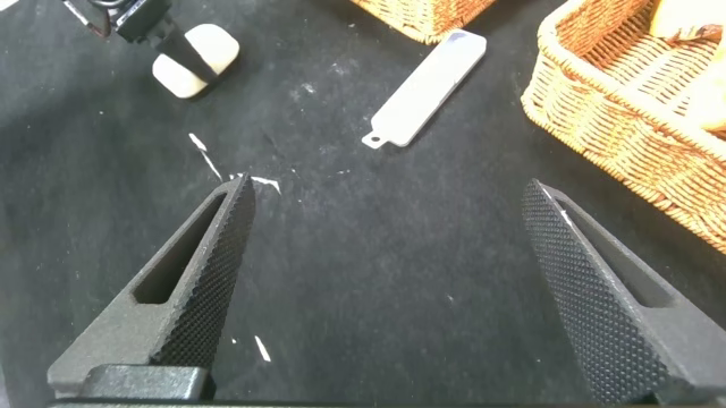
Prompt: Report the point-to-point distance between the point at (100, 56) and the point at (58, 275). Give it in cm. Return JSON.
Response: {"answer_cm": 28.8}

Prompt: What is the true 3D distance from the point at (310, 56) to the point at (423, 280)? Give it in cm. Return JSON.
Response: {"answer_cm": 25.6}

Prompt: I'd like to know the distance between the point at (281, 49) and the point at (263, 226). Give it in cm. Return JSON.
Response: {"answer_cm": 20.3}

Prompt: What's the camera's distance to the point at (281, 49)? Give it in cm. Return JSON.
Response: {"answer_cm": 38.8}

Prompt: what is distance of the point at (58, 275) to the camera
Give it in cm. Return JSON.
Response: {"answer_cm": 32.0}

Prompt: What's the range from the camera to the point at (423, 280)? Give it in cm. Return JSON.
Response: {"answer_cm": 25.4}

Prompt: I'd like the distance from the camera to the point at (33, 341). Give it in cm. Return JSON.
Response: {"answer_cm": 29.7}

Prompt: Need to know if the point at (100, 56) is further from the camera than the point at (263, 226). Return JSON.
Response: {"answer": true}

